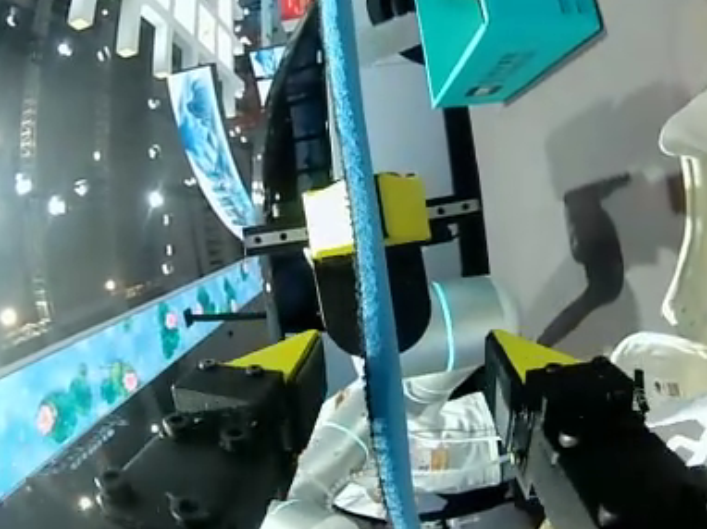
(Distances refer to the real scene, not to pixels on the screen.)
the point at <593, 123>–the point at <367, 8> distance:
2.602 meters
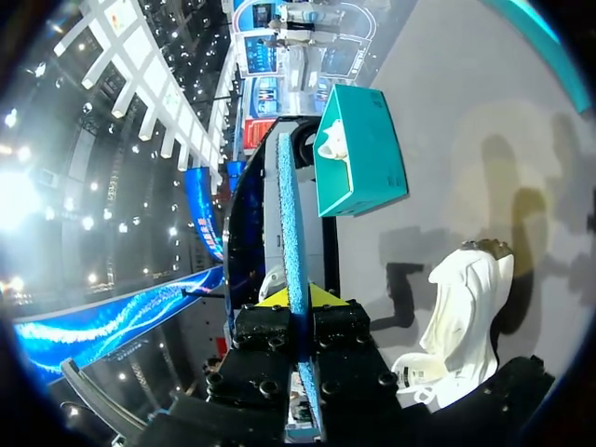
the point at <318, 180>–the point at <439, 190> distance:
0.503 meters
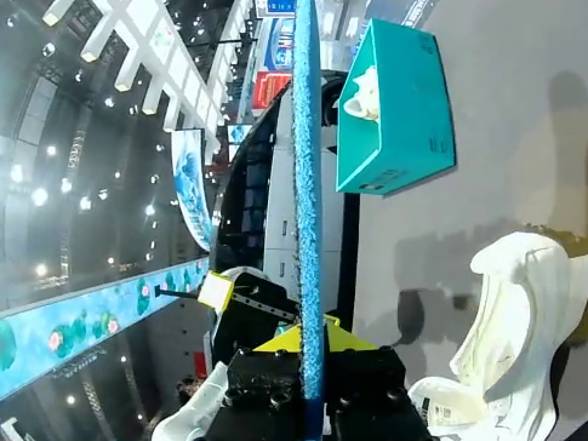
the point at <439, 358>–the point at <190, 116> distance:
7.601 meters
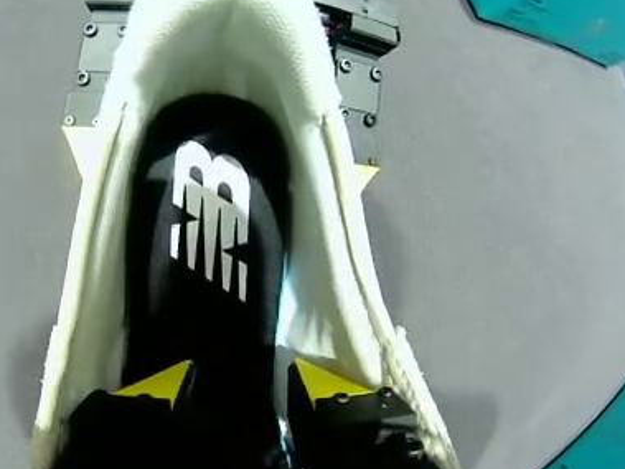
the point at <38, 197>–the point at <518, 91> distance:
0.337 meters
